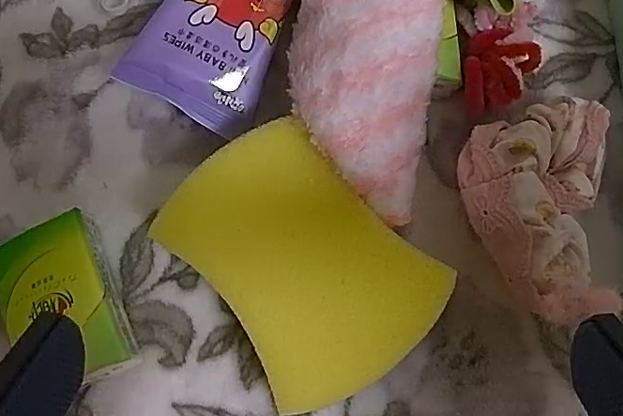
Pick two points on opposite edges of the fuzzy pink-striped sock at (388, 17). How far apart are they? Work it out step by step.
Physical size ≈ 5.5 cm
Opposite edges: (299, 11), (441, 22)
Size in pixels = sqrt((441 - 299)^2 + (22 - 11)^2) = 142 px
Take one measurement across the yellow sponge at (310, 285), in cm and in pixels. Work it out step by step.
Physical size ≈ 10.0 cm
Opposite edges: (195, 170), (392, 367)
Size in pixels = sqrt((392 - 195)^2 + (367 - 170)^2) = 279 px
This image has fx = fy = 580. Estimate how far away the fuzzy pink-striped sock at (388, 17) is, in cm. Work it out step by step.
Distance = focal length * physical size / size in pixels = 580 * 5.5 / 142 = 22.5 cm
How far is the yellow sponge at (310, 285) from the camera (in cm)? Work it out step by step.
Distance = focal length * physical size / size in pixels = 580 * 10.0 / 279 = 20.8 cm
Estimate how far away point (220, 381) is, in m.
0.211
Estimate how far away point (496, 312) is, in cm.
21.5
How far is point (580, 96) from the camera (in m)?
0.248
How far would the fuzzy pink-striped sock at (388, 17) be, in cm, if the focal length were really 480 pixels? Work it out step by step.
Distance = focal length * physical size / size in pixels = 480 * 5.5 / 142 = 18.6 cm
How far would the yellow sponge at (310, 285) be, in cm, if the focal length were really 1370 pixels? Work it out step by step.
Distance = focal length * physical size / size in pixels = 1370 * 10.0 / 279 = 49.1 cm
